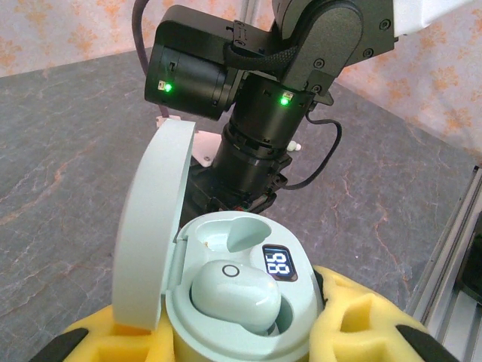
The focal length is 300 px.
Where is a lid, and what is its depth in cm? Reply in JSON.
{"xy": [151, 226], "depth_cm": 5.8}
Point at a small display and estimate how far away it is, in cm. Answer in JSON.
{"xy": [277, 264], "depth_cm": 8.4}
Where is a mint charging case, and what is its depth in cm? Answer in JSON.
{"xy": [226, 338], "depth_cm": 6.3}
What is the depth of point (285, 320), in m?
0.07
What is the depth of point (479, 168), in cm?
62.3
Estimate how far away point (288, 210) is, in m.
0.42
